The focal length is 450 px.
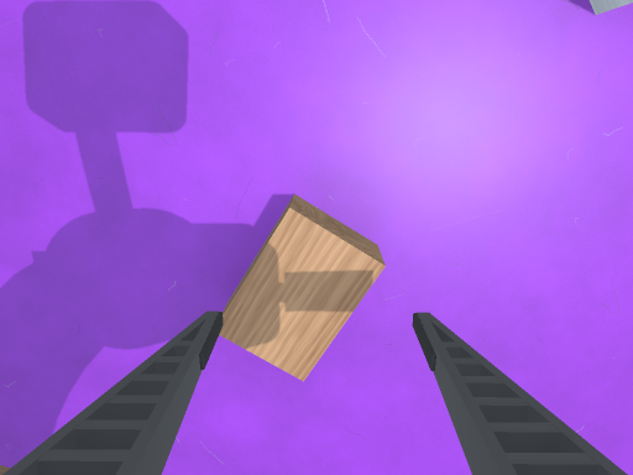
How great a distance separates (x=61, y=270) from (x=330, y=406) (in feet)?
0.572

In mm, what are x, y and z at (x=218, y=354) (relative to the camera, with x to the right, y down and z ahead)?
(-58, 69, 264)

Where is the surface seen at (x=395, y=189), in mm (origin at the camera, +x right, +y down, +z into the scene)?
(41, -25, 235)

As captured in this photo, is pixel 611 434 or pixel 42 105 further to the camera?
pixel 611 434

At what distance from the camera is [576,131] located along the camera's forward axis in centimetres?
22.5

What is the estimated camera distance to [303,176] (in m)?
0.234

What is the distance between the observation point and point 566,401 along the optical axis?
0.268 metres

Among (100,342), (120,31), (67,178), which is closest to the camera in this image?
(120,31)

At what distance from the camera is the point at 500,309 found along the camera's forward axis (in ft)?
0.829

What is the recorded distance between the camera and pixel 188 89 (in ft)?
0.731

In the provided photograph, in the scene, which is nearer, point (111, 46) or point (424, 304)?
point (111, 46)

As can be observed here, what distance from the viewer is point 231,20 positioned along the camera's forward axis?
0.701 ft

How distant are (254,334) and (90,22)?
169mm

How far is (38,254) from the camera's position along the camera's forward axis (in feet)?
0.815

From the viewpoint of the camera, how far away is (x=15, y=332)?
0.262m

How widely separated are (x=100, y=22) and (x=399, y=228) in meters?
0.179

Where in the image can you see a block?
(301, 288)

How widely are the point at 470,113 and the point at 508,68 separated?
26 millimetres
